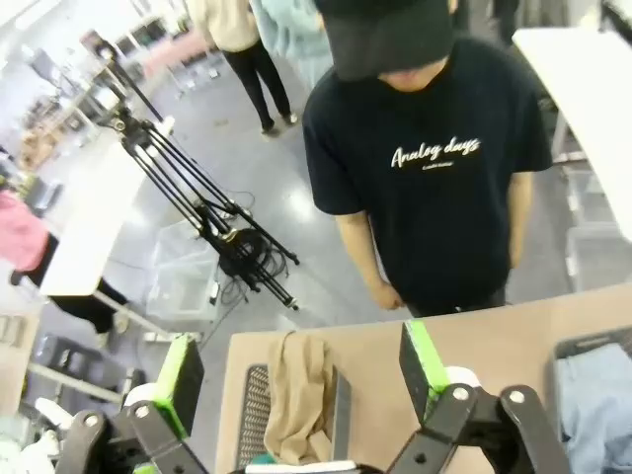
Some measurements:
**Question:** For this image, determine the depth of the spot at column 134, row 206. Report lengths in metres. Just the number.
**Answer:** 3.26

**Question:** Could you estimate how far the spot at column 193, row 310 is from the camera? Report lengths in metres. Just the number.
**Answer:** 2.19

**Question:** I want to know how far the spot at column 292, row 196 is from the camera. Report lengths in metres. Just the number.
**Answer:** 2.48

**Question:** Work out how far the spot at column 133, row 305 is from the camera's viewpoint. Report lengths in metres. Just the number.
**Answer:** 2.52

